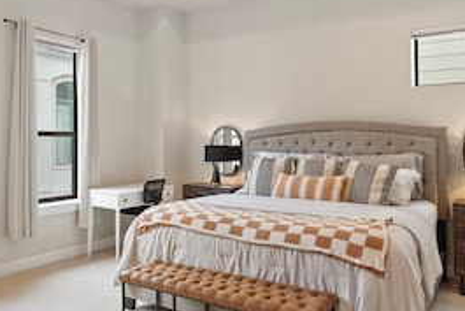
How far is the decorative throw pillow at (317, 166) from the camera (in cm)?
423.8
